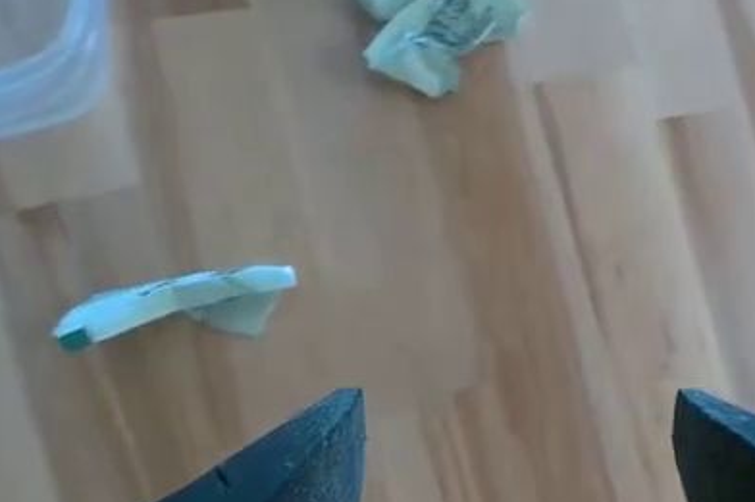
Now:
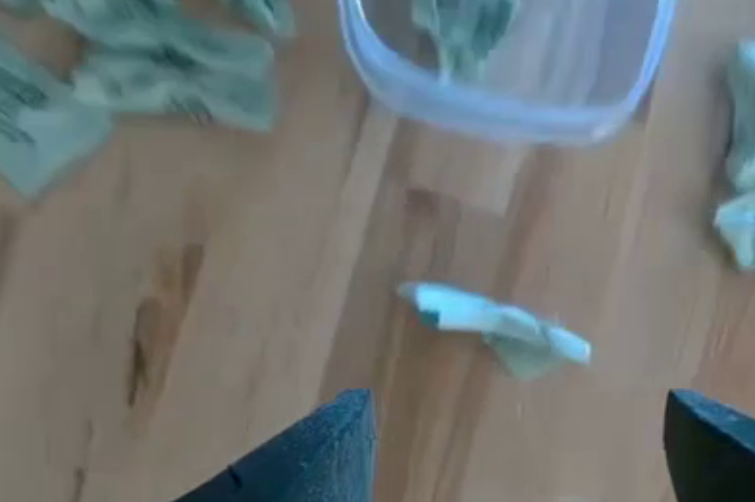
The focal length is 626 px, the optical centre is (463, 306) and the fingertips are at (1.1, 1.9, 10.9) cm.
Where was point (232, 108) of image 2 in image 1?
out of view
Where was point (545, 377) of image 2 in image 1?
[273, 318]
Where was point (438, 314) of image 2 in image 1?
[84, 331]
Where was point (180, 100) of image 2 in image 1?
out of view
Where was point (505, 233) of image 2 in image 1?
[155, 198]
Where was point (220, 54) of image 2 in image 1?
out of view
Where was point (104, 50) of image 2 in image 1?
out of view
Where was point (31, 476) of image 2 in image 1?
out of view
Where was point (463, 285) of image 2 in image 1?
[133, 279]
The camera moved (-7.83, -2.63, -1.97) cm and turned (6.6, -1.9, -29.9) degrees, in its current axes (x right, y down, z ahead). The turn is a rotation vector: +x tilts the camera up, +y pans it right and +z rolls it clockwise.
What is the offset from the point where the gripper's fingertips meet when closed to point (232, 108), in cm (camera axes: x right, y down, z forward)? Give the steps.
Same point in image 1: out of view, so can't triangulate
Depth ≈ 18.0 cm
Right of the camera = (x - centre x) · depth / focal length = (232 - 463) · 18.0 / 626 = -6.6 cm
Down from the camera = (y - centre y) · depth / focal length = (108 - 306) · 18.0 / 626 = -5.7 cm
Offset = (right, down, depth) - fingertips = (-6.6, -5.7, 18.0) - (1.1, 1.9, 10.9) = (-7.7, -7.6, 7.1) cm
Between the fingers? no
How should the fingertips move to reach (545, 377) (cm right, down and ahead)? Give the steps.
Same point in image 1: (273, 318)
Lens distortion: small
Without the rotation = (273, 318) rotated by (-6.6, 1.9, 29.9) degrees = (295, 296)
Disparity in x = 295 - 545 = -250 px
Pixels from centre = 295 - 463 = -168 px
Depth = (focal length · move right - pixels from centre · move ahead) / disparity = (626 · (-7.83) - (-168) · (-1.97)) / (-250) = (-4901.58 - 330.96) / (-250) = -5232.54 / (-250) = 20.9 cm
Right of the camera = (x - centre x) · depth / focal length = (545 - 463) · 20.9 / 626 = 2.7 cm
Down from the camera = (y - centre y) · depth / focal length = (377 - 306) · 20.9 / 626 = 2.4 cm
Offset = (right, down, depth) - fingertips = (2.7, 2.4, 20.9) - (1.1, 1.9, 10.9) = (1.6, 0.5, 10.0) cm
Between the fingers? no
